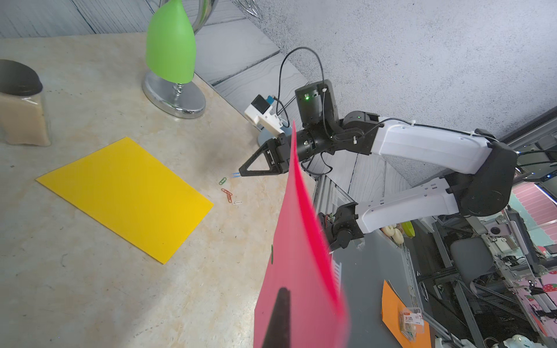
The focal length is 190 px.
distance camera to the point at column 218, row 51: 64.3 centimetres
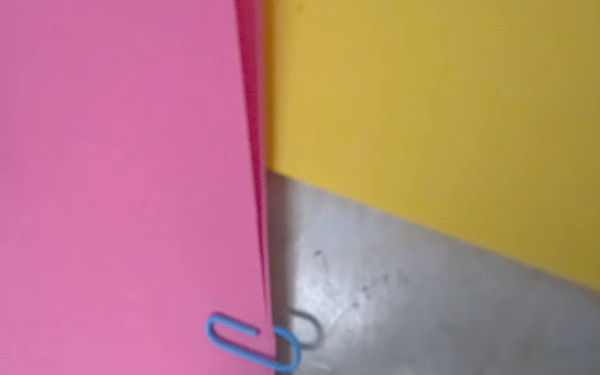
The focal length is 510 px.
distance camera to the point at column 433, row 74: 6.6 centimetres
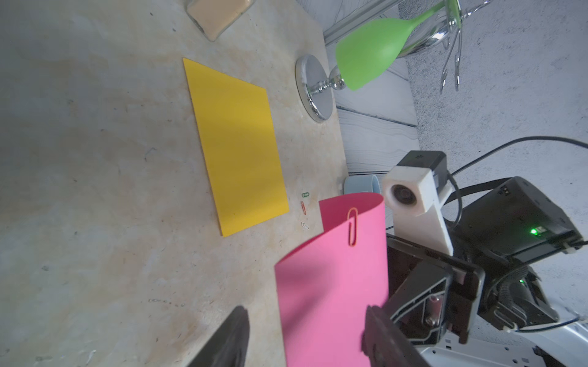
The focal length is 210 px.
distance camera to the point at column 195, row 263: 22.8 centimetres
